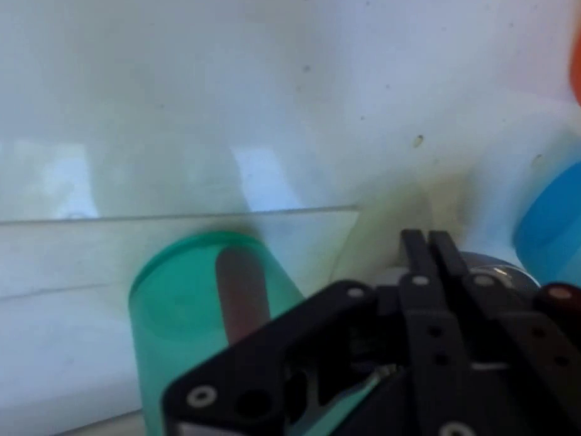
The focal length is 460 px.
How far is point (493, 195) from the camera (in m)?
0.291
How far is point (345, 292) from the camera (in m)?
0.118
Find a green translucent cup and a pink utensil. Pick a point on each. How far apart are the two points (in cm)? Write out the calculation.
Green translucent cup: pixel (172, 326), depth ≈ 16.6 cm
Pink utensil: pixel (242, 292), depth ≈ 17.6 cm
Difference across the image ≈ 2.5 cm
Depth difference = 17.6 - 16.6 = 1.0 cm
Distance = √(difference across the image² + depth difference²) = √(2.5² + 1.0²) = 2.7 cm
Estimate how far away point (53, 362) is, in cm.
19.2
